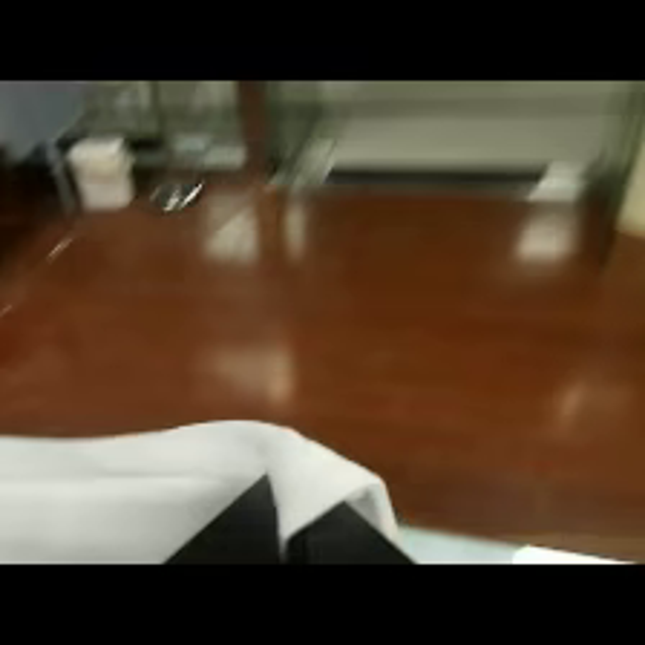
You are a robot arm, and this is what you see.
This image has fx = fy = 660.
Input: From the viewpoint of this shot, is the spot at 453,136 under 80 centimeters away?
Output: no
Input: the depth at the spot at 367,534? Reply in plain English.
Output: The estimated depth of the spot at 367,534 from the camera is 14.5 centimeters.
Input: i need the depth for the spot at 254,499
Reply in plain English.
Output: The estimated depth of the spot at 254,499 from the camera is 16.5 centimeters.
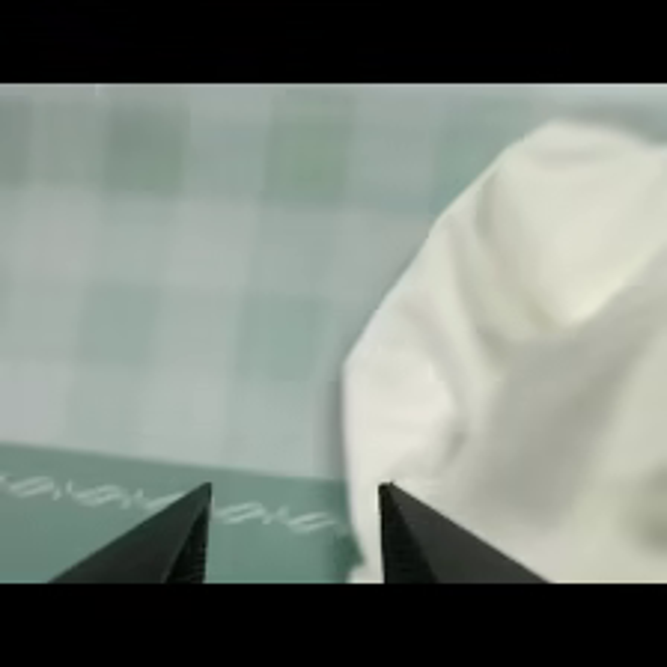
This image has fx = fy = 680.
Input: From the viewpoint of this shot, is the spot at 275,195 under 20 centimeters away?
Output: no
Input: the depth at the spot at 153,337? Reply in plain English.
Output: The estimated depth of the spot at 153,337 from the camera is 32.2 centimeters.
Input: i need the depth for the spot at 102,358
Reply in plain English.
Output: The estimated depth of the spot at 102,358 from the camera is 32.3 centimeters.
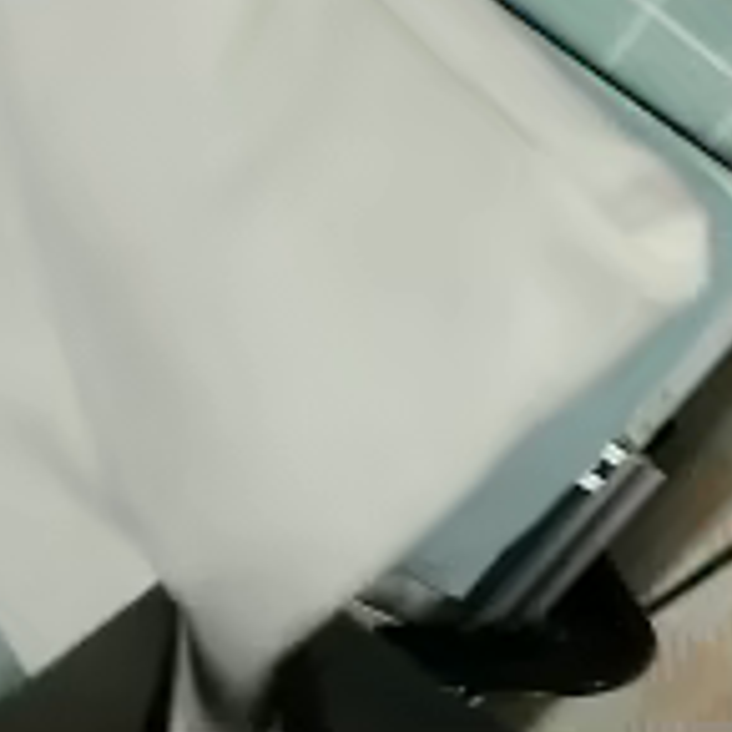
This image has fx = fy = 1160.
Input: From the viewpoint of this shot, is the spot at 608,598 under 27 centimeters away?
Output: no
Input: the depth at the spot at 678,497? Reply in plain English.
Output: The estimated depth of the spot at 678,497 from the camera is 47.0 centimeters.
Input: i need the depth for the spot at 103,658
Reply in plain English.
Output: The estimated depth of the spot at 103,658 from the camera is 15.1 centimeters.
